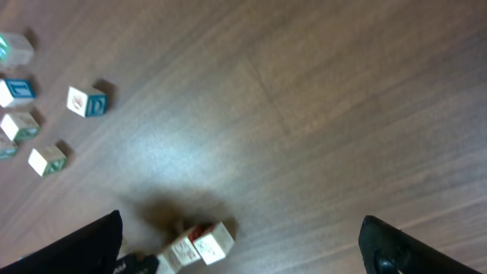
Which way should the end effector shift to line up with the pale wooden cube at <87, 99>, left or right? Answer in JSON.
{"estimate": "left"}
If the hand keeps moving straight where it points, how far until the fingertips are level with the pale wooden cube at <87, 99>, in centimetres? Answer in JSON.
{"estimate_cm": 21.9}
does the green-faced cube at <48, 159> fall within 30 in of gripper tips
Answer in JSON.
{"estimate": true}
